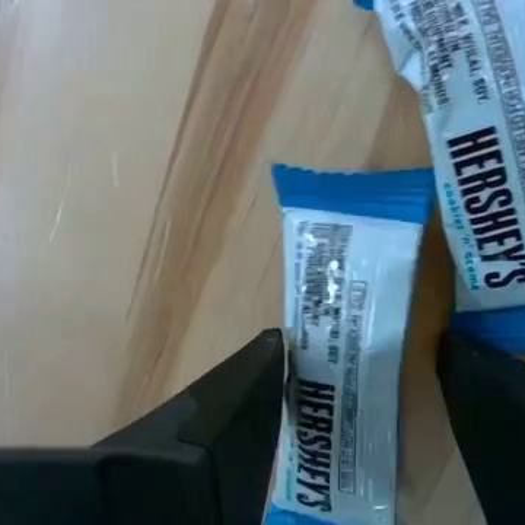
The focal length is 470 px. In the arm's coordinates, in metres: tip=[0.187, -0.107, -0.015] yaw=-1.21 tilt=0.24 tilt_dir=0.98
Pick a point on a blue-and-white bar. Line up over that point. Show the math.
Blue-and-white bar: pixel (340, 292)
Where the gripper would land: (365, 349)
Offset right in the image ≈ -0.004 m
Offset up in the image ≈ 0.018 m
Image right, in the arm's axes = (cos(yaw), sin(yaw)) = (cos(-1.21), sin(-1.21)) = (0.353, -0.936)
Image up, in the arm's axes = (-sin(yaw), cos(yaw)) = (0.936, 0.353)
Move = offset right × image right + offset up × image up = -0.004 × (0.353, -0.936) + 0.018 × (0.936, 0.353) = (0.015, 0.010) m
Target = tip + move = (0.187, -0.107) + (0.015, 0.010) = (0.202, -0.097) m
Length of the move = √(0.015² + 0.010²) = 0.018 m
Already lined up (within 0.02 m)? 0.018 < 0.02, so yes
